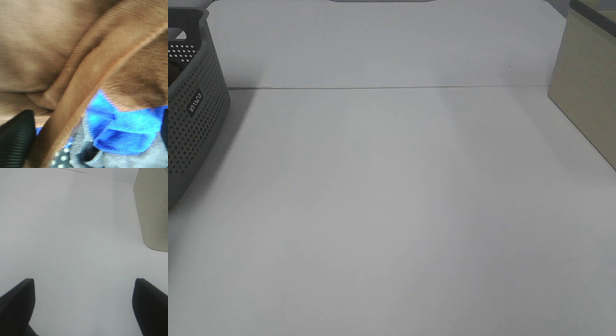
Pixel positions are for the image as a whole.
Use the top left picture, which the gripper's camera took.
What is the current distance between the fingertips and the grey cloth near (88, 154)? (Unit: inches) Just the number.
3.2
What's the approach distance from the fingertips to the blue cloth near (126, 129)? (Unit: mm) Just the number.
24
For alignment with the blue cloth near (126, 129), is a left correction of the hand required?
No.
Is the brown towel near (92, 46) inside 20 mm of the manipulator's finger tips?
No.
